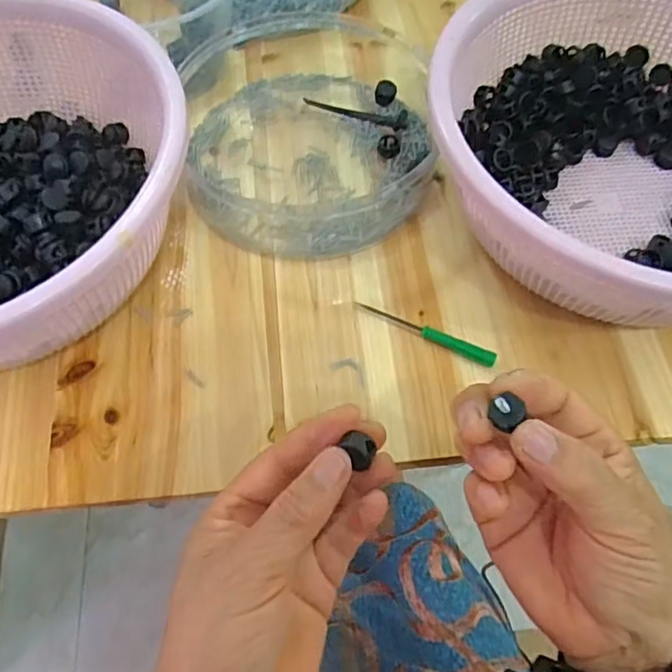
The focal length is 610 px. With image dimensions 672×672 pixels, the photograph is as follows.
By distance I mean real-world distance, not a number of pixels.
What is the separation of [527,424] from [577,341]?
0.20m

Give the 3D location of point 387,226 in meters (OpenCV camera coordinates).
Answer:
(0.037, -0.078, 0.435)

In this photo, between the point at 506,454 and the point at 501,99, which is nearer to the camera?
the point at 506,454

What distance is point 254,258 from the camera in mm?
431

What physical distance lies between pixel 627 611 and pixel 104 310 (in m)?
0.31

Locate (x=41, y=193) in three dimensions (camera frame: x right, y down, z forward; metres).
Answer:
(-0.189, -0.092, 0.392)

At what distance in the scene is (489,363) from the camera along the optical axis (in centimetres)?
38.6

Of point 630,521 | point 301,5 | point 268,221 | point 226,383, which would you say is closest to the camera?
point 630,521

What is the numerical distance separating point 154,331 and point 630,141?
385mm

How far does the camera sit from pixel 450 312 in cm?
41.2

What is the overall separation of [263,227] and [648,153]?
11.83 inches

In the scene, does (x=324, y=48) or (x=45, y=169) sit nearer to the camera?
(x=45, y=169)

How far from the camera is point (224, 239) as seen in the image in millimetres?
438

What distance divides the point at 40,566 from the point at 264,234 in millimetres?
916

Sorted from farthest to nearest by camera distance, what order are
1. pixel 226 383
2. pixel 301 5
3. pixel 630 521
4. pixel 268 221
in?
pixel 301 5 → pixel 268 221 → pixel 226 383 → pixel 630 521

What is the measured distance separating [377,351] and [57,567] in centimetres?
93.7

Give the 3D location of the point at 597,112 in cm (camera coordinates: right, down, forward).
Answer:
(19.7, -16.8, 45.9)

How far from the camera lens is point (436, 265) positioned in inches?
16.96

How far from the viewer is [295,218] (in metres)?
0.44

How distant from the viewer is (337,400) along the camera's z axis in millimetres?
378

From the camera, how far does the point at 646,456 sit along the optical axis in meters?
1.17

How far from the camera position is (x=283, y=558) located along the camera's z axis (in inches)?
9.21

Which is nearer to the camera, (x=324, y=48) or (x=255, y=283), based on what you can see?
(x=255, y=283)
